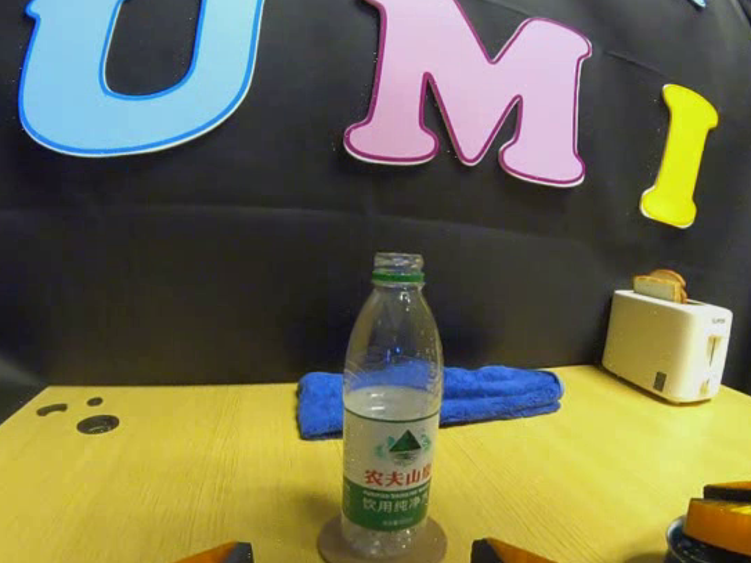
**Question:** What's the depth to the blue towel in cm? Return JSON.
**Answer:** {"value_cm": 54.5}

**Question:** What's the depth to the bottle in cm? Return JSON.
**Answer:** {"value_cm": 24.3}

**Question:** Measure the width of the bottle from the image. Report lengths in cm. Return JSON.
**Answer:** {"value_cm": 5.6}

